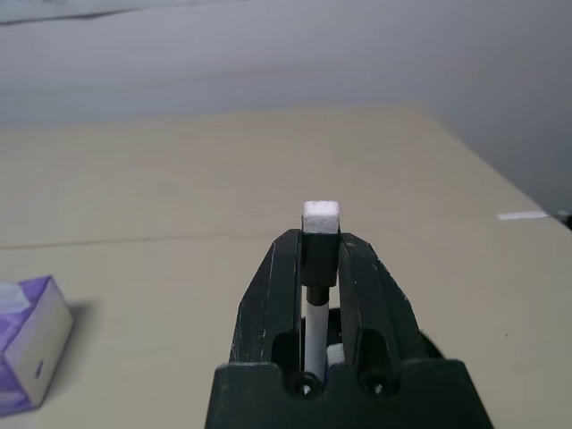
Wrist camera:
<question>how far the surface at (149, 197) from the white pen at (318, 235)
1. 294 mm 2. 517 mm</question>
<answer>2</answer>
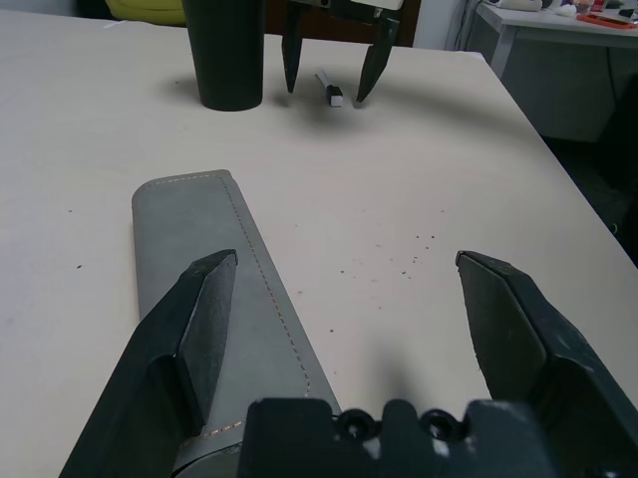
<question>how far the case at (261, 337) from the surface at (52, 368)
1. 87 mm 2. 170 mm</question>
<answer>1</answer>
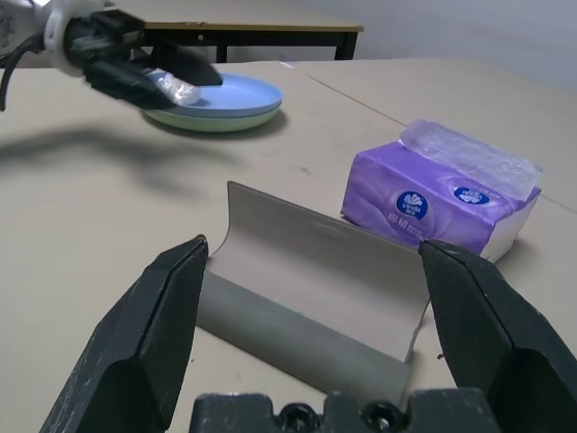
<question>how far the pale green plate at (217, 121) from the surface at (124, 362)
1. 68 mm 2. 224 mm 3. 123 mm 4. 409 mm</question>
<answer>4</answer>
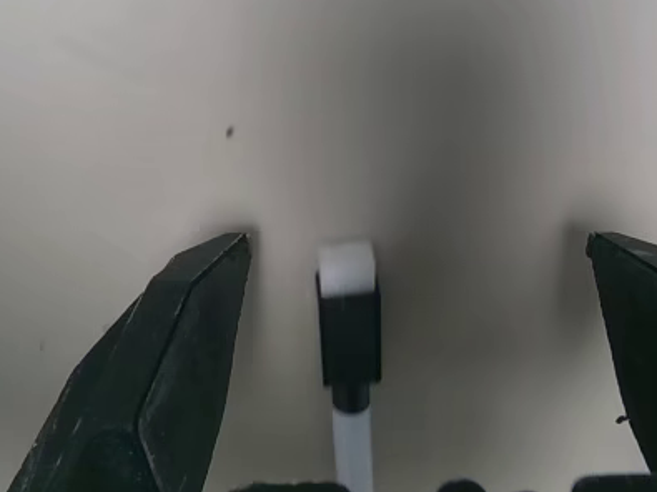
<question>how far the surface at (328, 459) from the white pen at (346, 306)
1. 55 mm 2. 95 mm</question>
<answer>1</answer>
